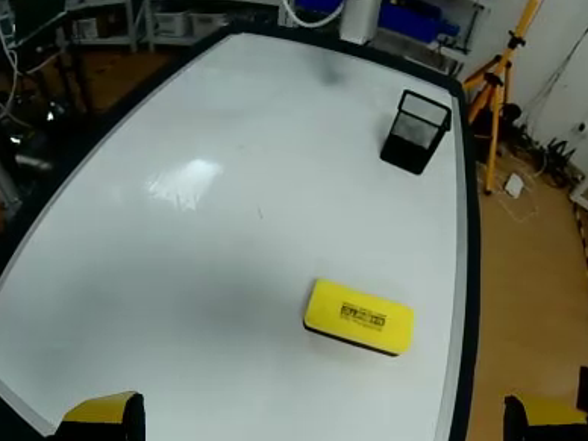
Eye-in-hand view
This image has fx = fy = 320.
The actual length of the yellow eraser is close to 10.6 cm.
The real-world width of the yellow eraser is close to 5.1 cm.
The yellow eraser has a depth from the camera of 30.8 cm.
